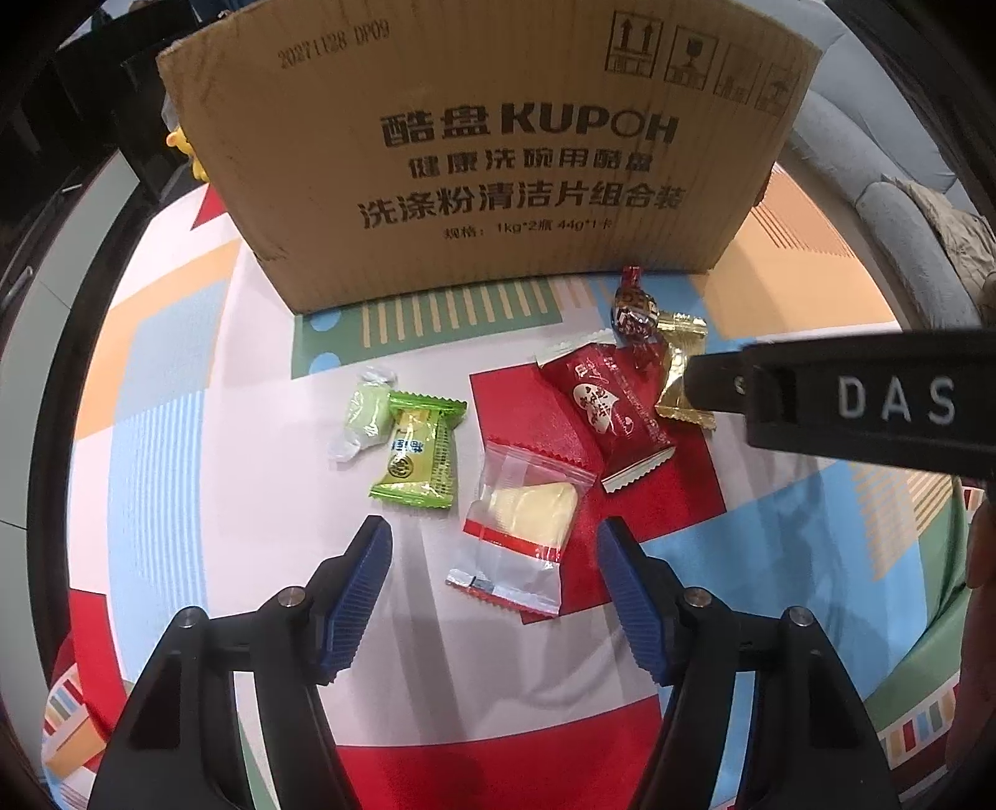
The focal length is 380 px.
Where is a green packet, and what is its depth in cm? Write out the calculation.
Location: (420, 468)
Endpoints: (409, 505), (427, 395)
Apparent size = √((427 − 409)² + (505 − 395)²) = 111 px
Physical size ≈ 4.3 cm
Distance from the camera = focal length × physical size / apparent size = 380 × 4.3 / 111 = 14.7 cm
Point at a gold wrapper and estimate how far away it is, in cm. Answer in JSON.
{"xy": [686, 333], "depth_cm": 16.6}
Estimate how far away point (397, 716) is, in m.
0.118
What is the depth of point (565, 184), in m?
0.125
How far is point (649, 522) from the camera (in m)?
0.144
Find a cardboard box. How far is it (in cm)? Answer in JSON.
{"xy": [381, 147], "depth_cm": 9.9}
